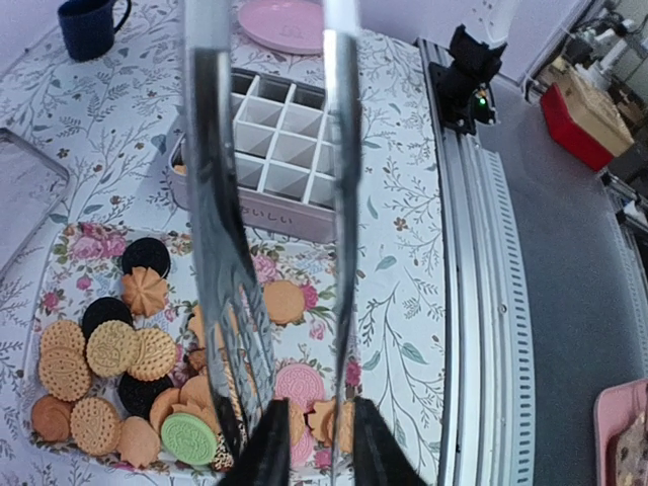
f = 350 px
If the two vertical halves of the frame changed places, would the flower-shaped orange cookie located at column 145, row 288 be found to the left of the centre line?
no

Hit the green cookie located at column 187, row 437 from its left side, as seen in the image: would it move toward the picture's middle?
yes

